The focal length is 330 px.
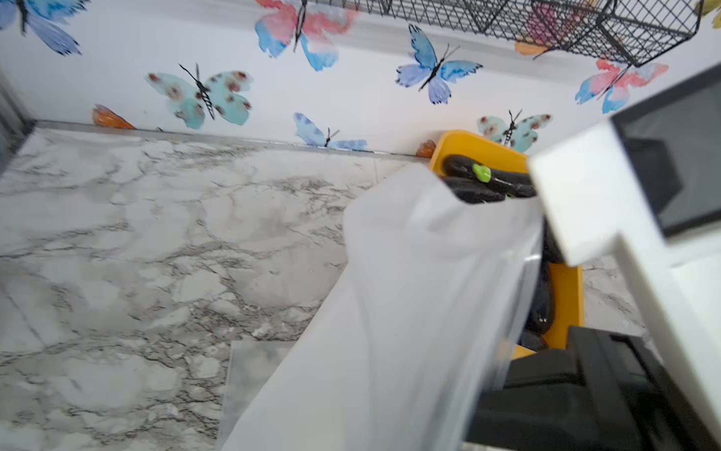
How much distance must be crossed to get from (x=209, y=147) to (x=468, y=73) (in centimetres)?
44.3

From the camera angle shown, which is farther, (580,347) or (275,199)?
(275,199)

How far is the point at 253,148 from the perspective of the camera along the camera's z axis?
1.962 ft

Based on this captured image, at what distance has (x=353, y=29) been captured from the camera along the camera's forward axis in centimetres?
48.4

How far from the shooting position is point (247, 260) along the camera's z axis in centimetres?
46.2

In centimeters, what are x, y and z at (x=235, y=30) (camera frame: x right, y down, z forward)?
(-17.2, -25.4, 48.5)

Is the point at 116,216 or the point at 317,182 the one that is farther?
the point at 317,182

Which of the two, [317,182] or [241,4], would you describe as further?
[317,182]

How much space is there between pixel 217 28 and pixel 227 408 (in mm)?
457

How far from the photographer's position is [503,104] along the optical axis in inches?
22.64

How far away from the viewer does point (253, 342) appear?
1.305 feet

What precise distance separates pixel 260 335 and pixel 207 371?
0.064m

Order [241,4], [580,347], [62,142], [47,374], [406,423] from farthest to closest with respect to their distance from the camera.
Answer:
[62,142] > [241,4] > [47,374] > [580,347] > [406,423]

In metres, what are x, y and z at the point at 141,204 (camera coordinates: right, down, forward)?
(-0.304, -0.027, 0.489)

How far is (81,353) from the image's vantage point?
370 millimetres

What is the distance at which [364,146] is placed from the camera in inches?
24.76

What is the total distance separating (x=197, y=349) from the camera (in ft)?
1.275

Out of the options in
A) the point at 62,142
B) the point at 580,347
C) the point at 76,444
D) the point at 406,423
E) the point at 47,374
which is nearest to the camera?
the point at 406,423

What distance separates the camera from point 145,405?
1.153ft

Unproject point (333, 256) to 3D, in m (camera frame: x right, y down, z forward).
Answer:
(-0.037, 0.043, 0.491)

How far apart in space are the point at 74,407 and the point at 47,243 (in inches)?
7.93

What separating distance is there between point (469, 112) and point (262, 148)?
370 mm

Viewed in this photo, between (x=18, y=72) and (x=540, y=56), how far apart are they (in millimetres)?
774
